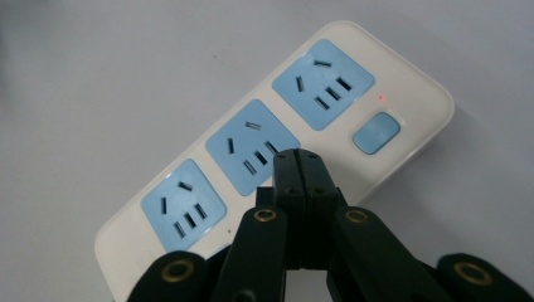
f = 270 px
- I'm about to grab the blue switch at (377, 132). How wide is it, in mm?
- 11 mm
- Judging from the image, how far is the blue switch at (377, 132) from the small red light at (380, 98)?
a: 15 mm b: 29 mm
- a
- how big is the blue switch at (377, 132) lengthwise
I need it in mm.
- 18 mm
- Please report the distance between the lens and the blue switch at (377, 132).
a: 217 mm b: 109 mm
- b
